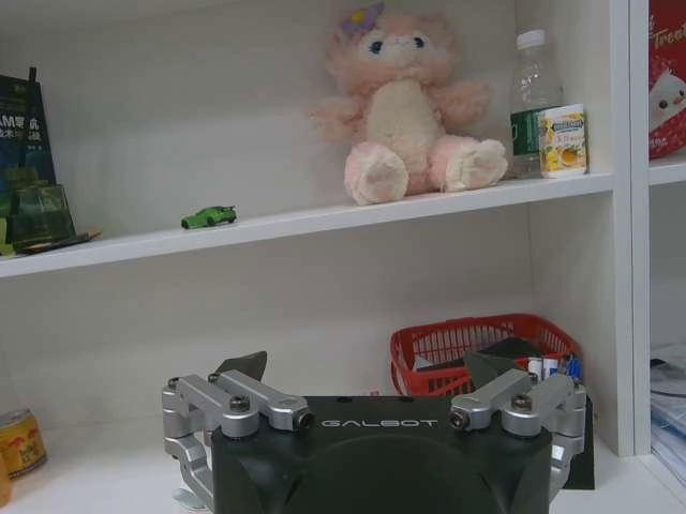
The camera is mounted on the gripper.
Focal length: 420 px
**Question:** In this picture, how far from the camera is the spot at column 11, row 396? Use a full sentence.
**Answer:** Judging by eye, the spot at column 11, row 396 is 77.7cm from the camera.

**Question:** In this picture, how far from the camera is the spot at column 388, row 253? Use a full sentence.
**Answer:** Judging by eye, the spot at column 388, row 253 is 71.3cm from the camera.

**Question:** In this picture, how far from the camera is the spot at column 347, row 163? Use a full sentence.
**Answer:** Judging by eye, the spot at column 347, row 163 is 53.7cm from the camera.

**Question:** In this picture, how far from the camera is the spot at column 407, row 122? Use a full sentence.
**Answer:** Judging by eye, the spot at column 407, row 122 is 54.9cm from the camera.

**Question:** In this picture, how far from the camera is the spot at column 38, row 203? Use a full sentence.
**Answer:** Judging by eye, the spot at column 38, row 203 is 58.5cm from the camera.

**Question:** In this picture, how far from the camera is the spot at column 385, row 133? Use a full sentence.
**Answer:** Judging by eye, the spot at column 385, row 133 is 55.3cm from the camera.

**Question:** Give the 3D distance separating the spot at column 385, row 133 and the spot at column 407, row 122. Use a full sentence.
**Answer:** The direct distance between the spot at column 385, row 133 and the spot at column 407, row 122 works out to 3.2cm.

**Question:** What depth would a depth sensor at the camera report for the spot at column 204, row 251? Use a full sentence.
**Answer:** The depth of the spot at column 204, row 251 is 72.1cm.

